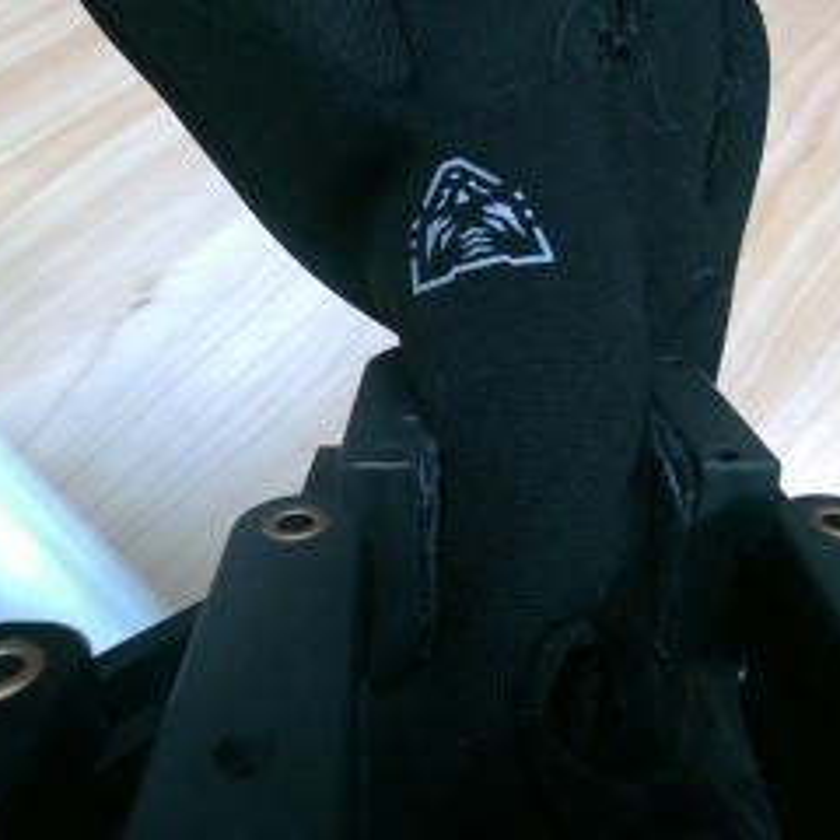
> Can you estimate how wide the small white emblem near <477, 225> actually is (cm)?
1.4
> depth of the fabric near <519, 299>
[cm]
8.9
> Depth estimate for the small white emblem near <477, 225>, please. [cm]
9.2
